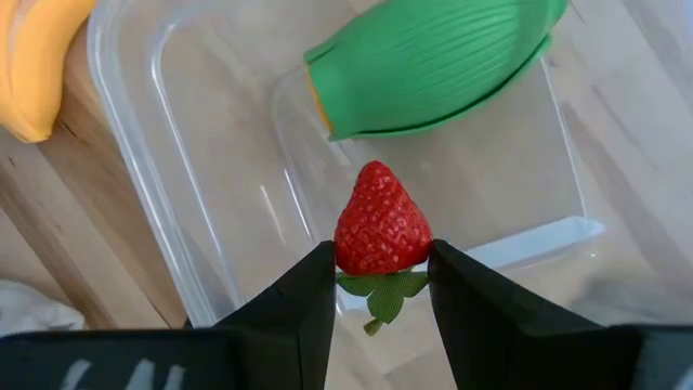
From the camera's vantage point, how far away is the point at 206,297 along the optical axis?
184 millimetres

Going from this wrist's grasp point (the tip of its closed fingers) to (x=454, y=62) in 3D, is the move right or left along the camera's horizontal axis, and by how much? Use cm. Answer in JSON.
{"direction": "right", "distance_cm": 2.2}

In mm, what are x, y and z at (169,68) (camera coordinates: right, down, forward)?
(-89, -61, 168)

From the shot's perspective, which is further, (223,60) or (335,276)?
(223,60)

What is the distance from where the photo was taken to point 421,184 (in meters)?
0.158

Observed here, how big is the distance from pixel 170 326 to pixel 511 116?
208 millimetres

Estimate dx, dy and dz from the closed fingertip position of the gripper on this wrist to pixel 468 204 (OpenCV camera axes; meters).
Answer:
(0.041, -0.014, 0.048)

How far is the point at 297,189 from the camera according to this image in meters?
0.167

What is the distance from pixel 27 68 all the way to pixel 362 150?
156 millimetres

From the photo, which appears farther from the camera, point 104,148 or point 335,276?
point 104,148

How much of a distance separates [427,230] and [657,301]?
0.124 m

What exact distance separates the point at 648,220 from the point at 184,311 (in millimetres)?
225

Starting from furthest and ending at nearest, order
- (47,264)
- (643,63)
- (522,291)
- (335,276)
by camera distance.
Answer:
1. (47,264)
2. (643,63)
3. (335,276)
4. (522,291)

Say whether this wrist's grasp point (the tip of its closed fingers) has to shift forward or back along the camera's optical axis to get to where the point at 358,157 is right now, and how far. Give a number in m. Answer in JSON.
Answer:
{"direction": "forward", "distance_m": 0.052}

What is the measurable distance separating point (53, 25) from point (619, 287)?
0.277 metres

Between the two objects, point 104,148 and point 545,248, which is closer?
point 545,248

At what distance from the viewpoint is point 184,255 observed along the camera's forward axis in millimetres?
182

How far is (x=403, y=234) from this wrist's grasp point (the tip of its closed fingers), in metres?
0.013

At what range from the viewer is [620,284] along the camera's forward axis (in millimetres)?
152

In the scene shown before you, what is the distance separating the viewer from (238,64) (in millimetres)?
162

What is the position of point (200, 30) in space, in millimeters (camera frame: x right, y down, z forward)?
(-71, -77, 163)

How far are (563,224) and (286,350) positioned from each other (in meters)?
0.143

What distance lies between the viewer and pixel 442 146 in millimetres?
154

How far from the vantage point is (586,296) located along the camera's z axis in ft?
0.511

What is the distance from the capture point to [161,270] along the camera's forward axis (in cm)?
18.6

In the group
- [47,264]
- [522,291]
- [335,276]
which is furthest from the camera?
[47,264]

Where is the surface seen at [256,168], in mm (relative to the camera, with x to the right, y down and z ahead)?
(-47, -13, 169)
